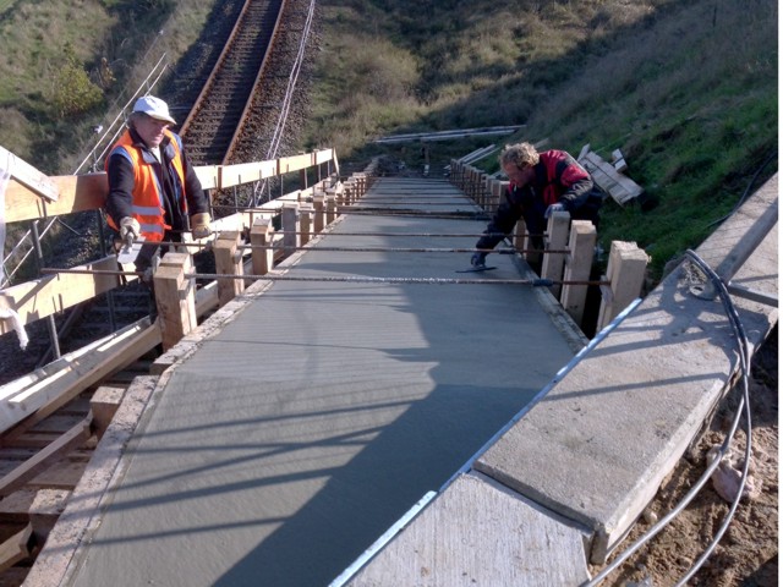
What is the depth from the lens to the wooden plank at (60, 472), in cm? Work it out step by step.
Edge pixels: (26, 485), (86, 463)
Physical span parallel to the image plane ≈ 35.4 cm
Apparent span = sqrt((86 - 26)^2 + (485 - 463)^2) = 64 px
Focal length ≈ 570 px
Depth = focal length * physical span / apparent span = 570 * 35.4 / 64 = 315.3 cm
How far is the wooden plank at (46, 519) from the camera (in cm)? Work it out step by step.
Edge pixels: (66, 489), (40, 544)
Physical span parallel to the image plane ≈ 23.7 cm
Apparent span = sqrt((66 - 40)^2 + (544 - 489)^2) = 61 px
Depth = focal length * physical span / apparent span = 570 * 23.7 / 61 = 221.5 cm
